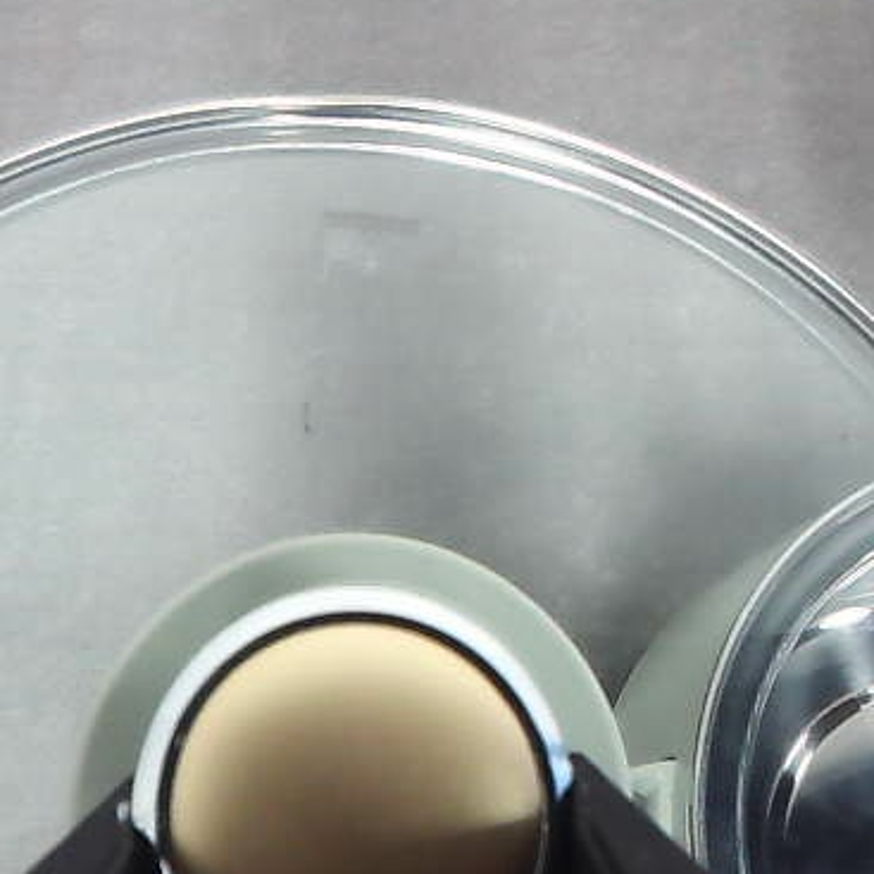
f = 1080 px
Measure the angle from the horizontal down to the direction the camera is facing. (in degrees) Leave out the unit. 64
